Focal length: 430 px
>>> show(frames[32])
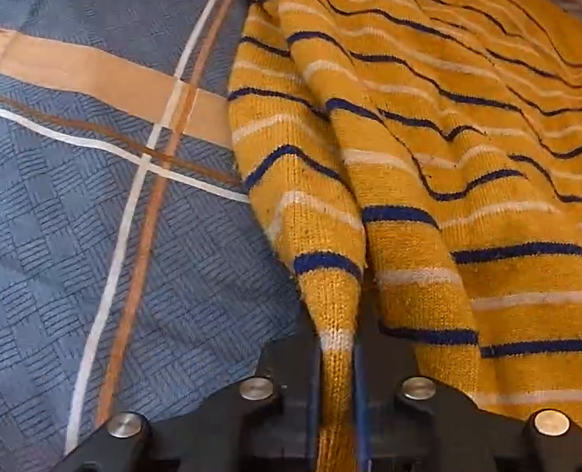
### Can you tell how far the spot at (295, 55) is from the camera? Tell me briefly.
About 16.6 centimetres.

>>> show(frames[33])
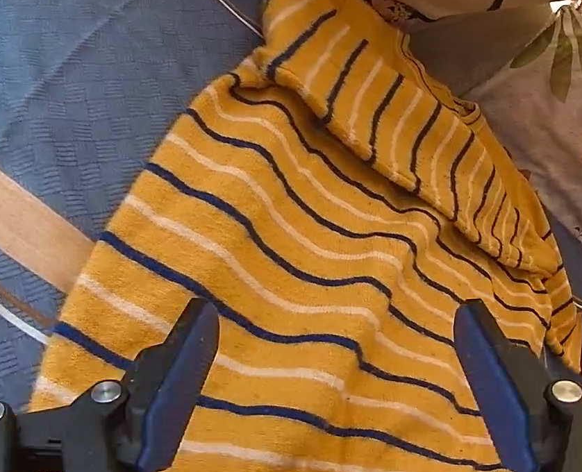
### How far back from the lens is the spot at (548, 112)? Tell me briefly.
The camera is 42.7 centimetres from the spot at (548, 112).

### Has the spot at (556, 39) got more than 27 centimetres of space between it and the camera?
Yep.

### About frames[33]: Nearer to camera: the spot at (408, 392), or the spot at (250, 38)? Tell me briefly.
The spot at (408, 392), it seems.

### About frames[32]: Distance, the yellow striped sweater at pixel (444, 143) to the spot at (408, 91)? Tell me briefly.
They're about 3.5 centimetres apart.

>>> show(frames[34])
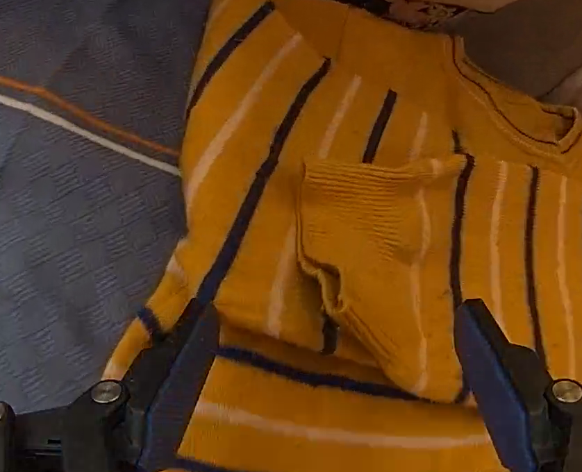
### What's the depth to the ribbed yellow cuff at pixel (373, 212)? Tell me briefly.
The ribbed yellow cuff at pixel (373, 212) sits about 16.3 centimetres away.

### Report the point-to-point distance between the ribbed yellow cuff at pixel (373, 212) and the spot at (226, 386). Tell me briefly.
Approximately 8.5 centimetres.

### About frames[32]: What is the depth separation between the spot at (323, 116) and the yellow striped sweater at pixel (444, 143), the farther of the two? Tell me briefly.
It's 3.6 centimetres deeper.

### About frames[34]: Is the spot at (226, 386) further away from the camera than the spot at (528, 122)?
Nope.

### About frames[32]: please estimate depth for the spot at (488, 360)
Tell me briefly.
14.0 centimetres or so.

